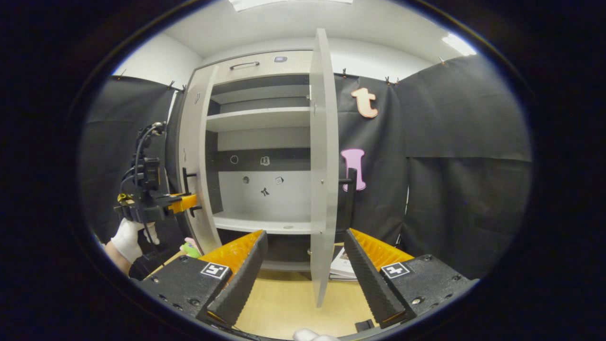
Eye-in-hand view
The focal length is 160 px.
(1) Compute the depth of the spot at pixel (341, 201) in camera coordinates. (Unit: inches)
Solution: ~41.0 in
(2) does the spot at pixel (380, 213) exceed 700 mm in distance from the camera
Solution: Yes
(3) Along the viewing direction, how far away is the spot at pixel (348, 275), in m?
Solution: ~0.509 m
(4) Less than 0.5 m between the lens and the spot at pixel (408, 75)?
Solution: No
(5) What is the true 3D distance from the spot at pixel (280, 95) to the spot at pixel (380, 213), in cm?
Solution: ~113.2 cm
